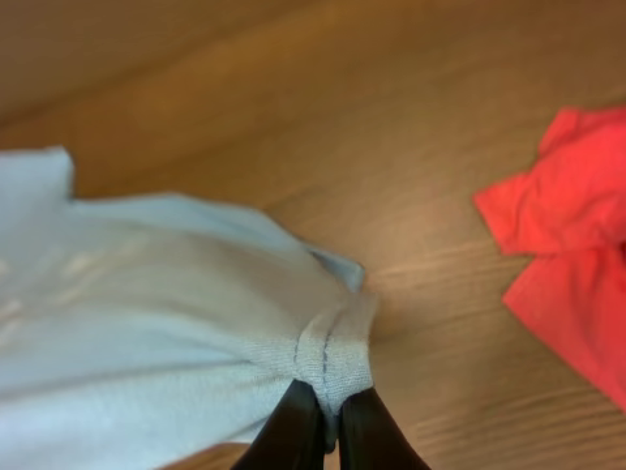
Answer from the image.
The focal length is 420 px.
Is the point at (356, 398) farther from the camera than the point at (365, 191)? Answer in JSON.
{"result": false}
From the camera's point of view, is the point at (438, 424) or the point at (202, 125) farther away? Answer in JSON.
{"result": "point at (202, 125)"}
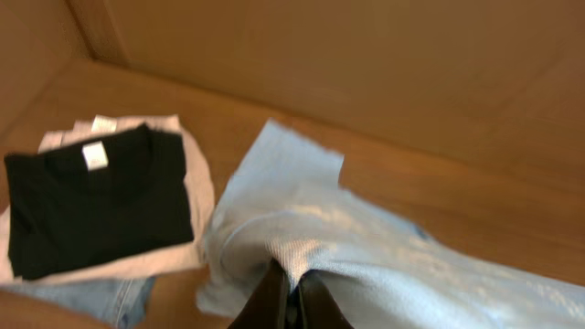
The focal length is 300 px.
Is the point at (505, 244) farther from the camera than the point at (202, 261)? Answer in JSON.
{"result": true}
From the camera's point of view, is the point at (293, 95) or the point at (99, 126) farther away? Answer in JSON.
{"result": "point at (293, 95)"}
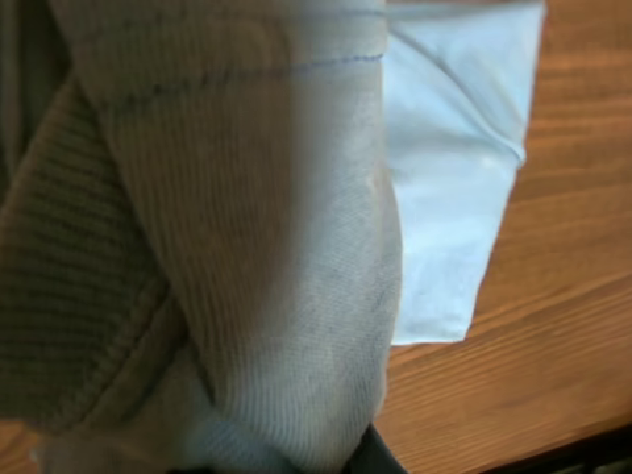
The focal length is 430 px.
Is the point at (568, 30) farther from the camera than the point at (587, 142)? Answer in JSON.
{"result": false}
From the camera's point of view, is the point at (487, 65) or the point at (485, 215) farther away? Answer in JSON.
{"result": "point at (485, 215)"}
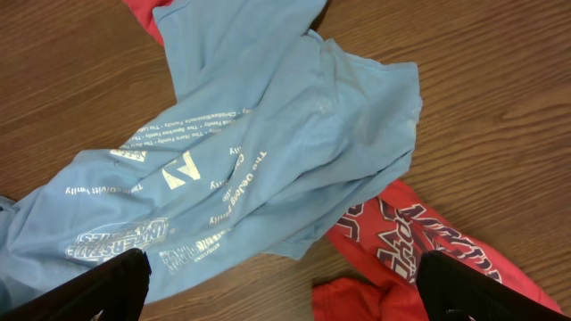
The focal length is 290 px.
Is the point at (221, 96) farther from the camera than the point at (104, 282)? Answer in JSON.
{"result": true}
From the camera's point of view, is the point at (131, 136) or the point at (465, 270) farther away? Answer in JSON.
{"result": "point at (131, 136)"}
